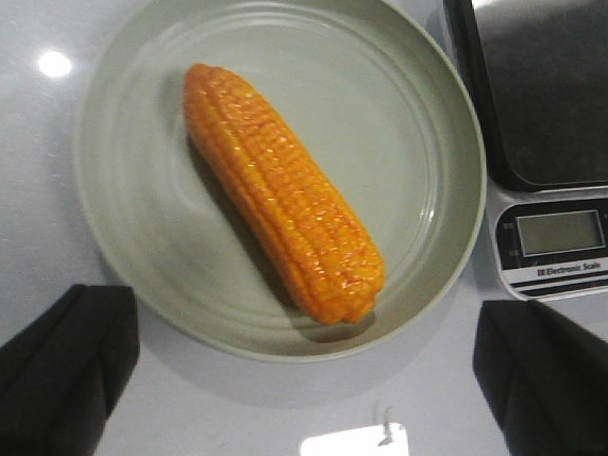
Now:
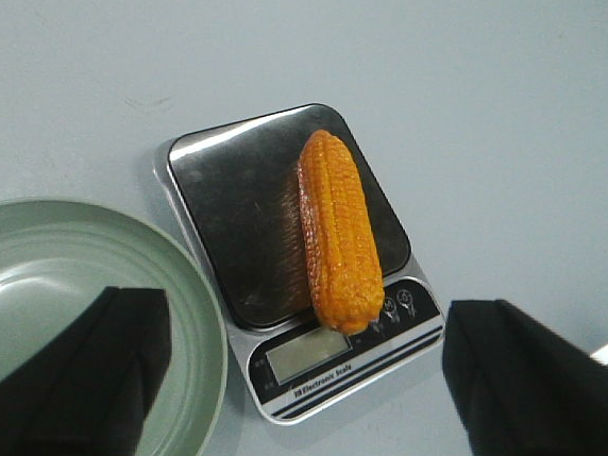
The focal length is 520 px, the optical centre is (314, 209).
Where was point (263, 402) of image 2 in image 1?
[504, 267]
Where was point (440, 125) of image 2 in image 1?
out of view
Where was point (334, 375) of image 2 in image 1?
[581, 268]
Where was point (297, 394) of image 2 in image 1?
[540, 273]
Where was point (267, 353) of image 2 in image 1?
[518, 218]
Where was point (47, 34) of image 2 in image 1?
out of view
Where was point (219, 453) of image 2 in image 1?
[435, 306]
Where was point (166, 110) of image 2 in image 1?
out of view
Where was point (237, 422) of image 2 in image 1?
[457, 282]
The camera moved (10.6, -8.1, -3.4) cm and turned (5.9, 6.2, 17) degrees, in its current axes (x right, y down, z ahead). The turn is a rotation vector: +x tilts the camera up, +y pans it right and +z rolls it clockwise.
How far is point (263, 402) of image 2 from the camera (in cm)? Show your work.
Match in image 1: (504, 267)
Lens distortion: small
Without the rotation = (504, 267) rotated by (-5.9, -6.2, -17) degrees = (461, 269)
Parallax in x = 461 - 263 = 198 px
Pixels from centre = 461 - 314 = 147 px
Depth = (focal length * move right - pixels from centre * move ahead) / parallax = (520 * 10.6 - 147 * (-3.4)) / 198 = (5512 - (-499.8)) / 198 = 6011.8 / 198 = 30.4 cm
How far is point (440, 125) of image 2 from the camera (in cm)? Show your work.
Match in image 1: out of view, so can't triangulate
Depth by eye ≈ 47.0 cm
